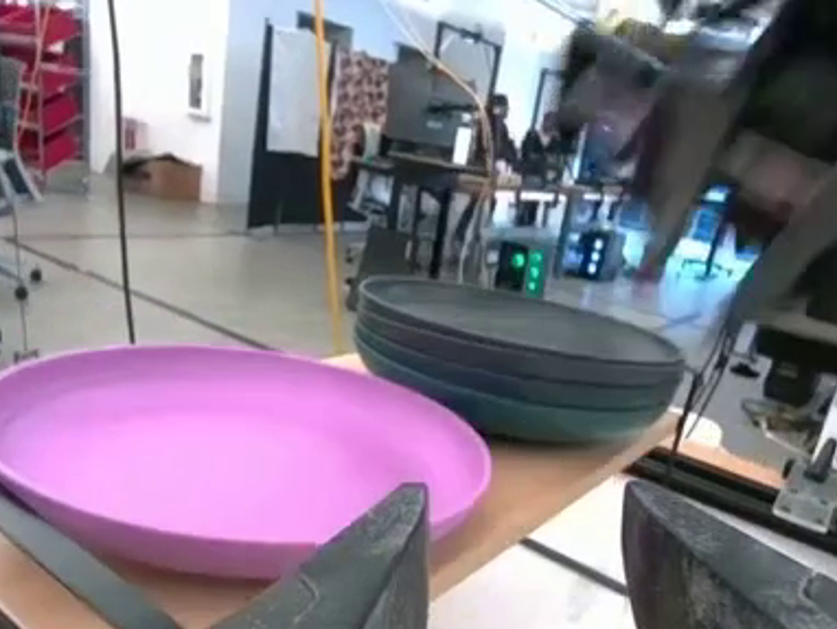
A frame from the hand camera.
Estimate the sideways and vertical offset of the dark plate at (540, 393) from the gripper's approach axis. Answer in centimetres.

The gripper should go 2.7 cm right and 5.9 cm down.

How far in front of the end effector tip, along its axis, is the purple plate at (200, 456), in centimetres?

18.9 cm along the approach axis.

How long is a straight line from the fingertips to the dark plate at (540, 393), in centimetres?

Around 23.8 cm to the dark plate at (540, 393).

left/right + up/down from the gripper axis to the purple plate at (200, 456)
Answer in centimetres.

Move 12.6 cm left and 7.4 cm down.

